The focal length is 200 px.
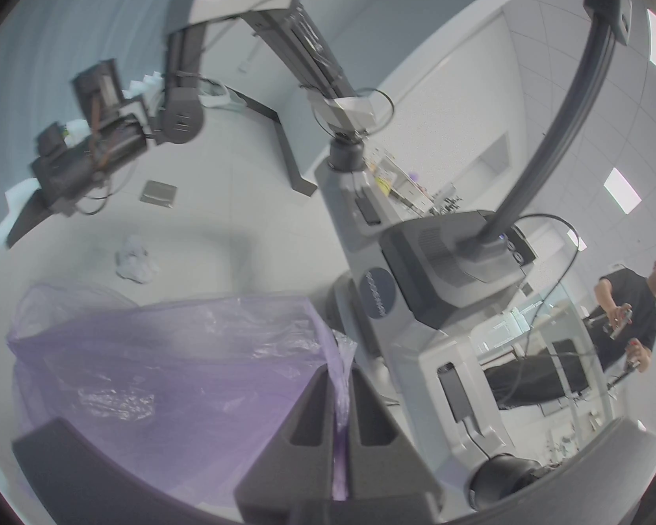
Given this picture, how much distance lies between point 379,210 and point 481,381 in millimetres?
369

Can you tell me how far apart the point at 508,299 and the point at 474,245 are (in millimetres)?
123

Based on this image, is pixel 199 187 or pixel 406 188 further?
pixel 406 188

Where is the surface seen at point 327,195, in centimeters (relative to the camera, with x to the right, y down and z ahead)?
(-0.3, -14.9, 44.6)

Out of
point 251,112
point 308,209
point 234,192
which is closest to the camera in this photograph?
point 234,192

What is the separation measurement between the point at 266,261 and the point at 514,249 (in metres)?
0.72

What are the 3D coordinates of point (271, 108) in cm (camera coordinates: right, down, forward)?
(-52.5, -138.8, 153.0)

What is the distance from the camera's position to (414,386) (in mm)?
248

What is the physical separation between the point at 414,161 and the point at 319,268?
2100 millimetres

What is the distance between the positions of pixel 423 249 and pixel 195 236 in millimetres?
678

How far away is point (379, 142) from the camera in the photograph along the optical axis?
1.87 meters

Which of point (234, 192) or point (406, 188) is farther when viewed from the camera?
point (406, 188)

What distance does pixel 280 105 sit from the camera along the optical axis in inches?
60.56

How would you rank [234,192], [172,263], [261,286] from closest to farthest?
[172,263] < [261,286] < [234,192]

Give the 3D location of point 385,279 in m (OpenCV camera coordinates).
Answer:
(0.083, 0.024, 0.290)

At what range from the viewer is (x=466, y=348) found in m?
0.27

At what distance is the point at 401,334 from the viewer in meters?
0.26

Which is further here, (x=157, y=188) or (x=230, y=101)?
(x=230, y=101)

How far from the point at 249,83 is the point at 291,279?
1.71 m

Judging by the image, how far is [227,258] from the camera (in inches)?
25.46

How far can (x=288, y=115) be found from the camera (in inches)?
56.18

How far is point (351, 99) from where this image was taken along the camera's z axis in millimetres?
308

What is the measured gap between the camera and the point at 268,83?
4.383 feet
